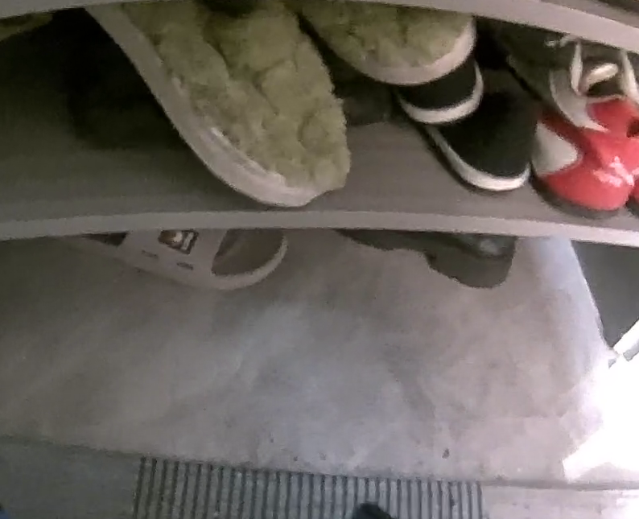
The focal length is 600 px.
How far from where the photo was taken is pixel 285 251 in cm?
60.5

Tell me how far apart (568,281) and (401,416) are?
0.930ft

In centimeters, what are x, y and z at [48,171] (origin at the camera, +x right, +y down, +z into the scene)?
(-19.1, -7.0, 39.8)

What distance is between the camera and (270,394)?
1.676ft

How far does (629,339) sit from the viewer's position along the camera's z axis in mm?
575

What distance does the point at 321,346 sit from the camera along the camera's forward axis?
0.550 meters

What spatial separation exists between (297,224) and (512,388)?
11.44 inches

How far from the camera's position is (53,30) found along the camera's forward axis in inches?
20.35

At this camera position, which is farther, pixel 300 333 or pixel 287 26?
pixel 300 333

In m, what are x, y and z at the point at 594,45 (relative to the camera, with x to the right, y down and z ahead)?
(0.219, -0.172, 0.407)

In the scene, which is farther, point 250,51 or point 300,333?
point 300,333

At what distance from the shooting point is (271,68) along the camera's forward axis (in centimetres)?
34.5

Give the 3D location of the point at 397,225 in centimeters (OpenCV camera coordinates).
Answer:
(5.5, -2.4, 41.5)

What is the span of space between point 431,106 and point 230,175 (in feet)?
0.522

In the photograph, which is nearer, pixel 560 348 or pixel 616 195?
pixel 616 195

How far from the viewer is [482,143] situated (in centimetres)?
41.5

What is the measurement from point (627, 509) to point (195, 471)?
41.1 cm

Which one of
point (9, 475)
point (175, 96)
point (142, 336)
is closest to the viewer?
point (175, 96)

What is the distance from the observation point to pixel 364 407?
516 millimetres

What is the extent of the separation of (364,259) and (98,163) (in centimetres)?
30.7

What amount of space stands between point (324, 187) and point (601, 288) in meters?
0.405

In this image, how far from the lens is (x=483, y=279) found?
0.616 metres

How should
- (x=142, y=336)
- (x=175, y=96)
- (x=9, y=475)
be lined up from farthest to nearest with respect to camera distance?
(x=142, y=336) → (x=9, y=475) → (x=175, y=96)
